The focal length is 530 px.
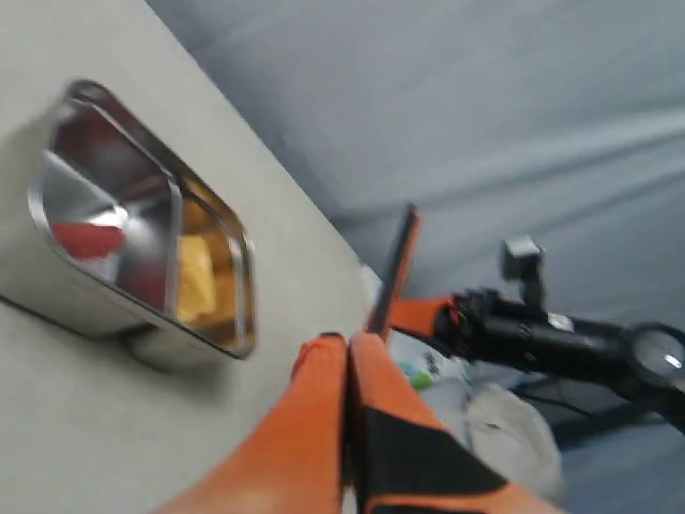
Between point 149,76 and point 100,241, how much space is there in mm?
305

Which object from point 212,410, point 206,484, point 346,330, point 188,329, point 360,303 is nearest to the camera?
point 206,484

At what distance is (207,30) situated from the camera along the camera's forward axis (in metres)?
0.77

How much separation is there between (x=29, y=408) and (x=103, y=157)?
18.4 centimetres

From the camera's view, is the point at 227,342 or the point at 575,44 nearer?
the point at 227,342

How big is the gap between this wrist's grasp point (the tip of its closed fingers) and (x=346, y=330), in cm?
82.6

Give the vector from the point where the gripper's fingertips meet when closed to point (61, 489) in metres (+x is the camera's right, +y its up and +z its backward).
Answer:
(-0.156, -0.109, -0.173)

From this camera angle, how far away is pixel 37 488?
0.28 metres

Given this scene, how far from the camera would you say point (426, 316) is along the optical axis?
1.454 feet

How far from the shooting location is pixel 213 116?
0.74 meters

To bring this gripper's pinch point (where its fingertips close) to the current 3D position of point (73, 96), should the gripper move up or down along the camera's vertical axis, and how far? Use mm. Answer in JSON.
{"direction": "up", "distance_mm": 122}

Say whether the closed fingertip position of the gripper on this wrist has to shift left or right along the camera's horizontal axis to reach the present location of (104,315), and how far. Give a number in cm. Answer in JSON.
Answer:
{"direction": "left", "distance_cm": 14.1}

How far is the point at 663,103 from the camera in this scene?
38.86 inches

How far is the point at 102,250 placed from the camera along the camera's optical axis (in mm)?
359

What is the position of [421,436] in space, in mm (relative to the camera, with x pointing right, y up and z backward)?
(11, -29, -76)

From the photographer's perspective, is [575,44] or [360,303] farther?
[360,303]

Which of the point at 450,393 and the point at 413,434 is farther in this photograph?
the point at 450,393

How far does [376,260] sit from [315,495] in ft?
3.97

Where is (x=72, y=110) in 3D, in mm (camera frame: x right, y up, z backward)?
(-183, 83, -361)

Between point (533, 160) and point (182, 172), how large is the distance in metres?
0.82

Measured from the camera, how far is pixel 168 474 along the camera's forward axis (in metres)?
0.38

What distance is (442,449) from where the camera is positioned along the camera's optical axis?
72 mm

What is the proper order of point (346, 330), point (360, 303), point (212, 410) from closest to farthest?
point (212, 410)
point (346, 330)
point (360, 303)

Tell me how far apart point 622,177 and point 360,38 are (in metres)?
0.68

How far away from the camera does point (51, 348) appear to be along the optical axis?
1.061 feet

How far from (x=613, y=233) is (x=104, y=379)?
1254 millimetres

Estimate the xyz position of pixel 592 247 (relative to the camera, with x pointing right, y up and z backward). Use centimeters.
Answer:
(62.9, -3.6, -132.9)
